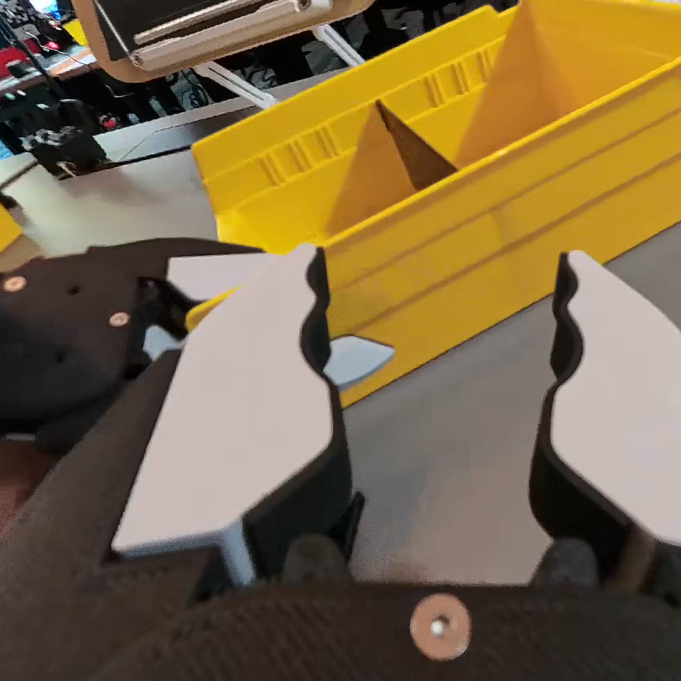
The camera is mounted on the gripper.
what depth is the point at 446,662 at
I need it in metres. Approx. 0.051 m.
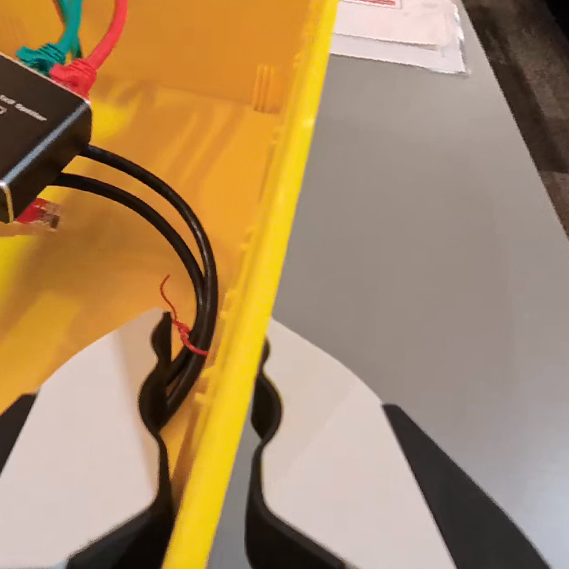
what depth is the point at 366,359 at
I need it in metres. Approx. 0.207 m.
